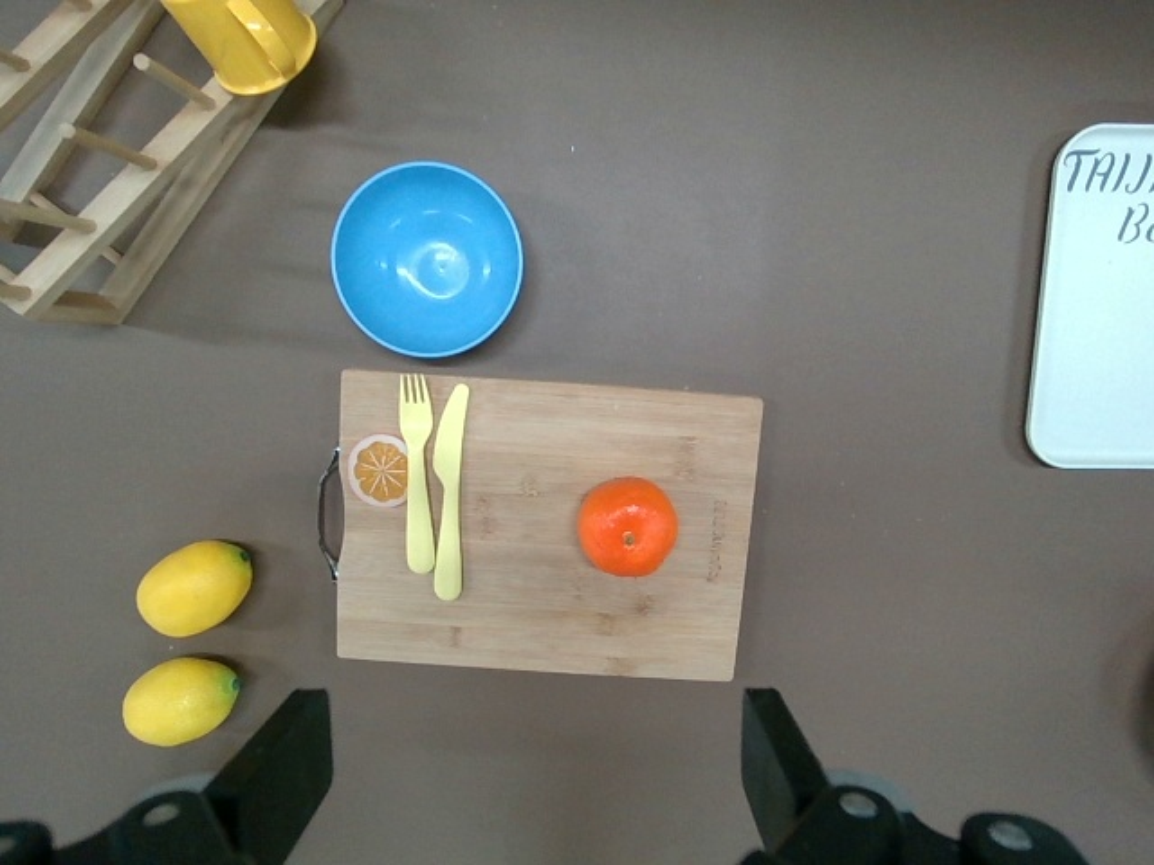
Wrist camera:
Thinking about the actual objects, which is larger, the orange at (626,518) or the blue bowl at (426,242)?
the blue bowl
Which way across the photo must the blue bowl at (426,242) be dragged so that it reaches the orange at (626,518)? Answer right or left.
right
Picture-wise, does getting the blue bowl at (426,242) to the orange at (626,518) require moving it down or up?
down
